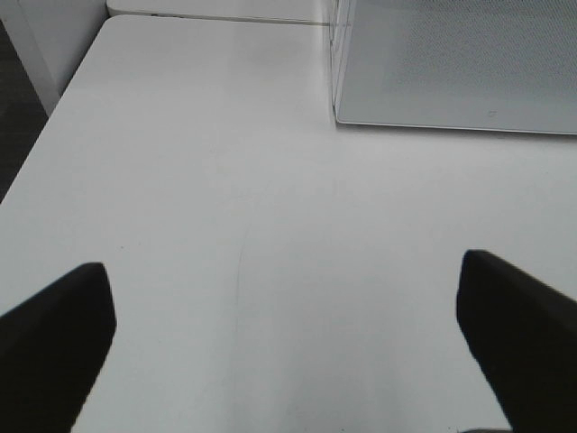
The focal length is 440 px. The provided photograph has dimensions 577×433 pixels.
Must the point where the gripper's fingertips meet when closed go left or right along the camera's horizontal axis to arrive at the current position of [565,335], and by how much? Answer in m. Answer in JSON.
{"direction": "right", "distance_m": 0.051}

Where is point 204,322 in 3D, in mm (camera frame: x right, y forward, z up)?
(-71, 386, -109)

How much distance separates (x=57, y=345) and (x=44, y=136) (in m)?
0.508

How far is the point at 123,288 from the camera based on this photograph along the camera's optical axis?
0.405 m

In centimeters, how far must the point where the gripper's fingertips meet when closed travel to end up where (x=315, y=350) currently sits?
27.2

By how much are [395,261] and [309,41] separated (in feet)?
1.298

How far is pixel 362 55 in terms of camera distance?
0.467 metres

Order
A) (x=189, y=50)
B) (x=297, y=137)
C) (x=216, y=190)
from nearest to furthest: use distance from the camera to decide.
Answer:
(x=216, y=190) < (x=297, y=137) < (x=189, y=50)

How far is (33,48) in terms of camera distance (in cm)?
53.7

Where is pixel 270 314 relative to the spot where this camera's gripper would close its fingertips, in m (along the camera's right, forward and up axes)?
(-0.014, 0.272, -0.072)

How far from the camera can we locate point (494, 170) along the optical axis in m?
0.515

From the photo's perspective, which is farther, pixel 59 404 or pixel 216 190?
pixel 216 190

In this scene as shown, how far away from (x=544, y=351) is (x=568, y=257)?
41.9cm

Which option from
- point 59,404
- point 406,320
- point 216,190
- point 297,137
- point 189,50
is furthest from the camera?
point 189,50

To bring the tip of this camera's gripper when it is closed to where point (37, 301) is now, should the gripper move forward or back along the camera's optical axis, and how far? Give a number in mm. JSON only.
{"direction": "back", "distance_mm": 26}

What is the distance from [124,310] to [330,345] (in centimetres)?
18.0

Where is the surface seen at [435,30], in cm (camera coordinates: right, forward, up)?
(14.7, 44.4, 16.5)

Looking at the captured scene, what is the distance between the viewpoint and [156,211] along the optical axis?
46.3cm

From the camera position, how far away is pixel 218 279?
0.414 meters

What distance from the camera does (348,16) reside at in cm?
45.3

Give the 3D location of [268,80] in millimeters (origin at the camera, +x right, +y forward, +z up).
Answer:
(-26, 616, 160)

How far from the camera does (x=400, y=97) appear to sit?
1.667ft

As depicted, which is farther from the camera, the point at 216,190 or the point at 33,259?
the point at 216,190

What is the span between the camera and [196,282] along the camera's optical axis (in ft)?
1.348

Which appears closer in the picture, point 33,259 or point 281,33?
point 33,259

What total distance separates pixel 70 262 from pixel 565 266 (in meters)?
0.472
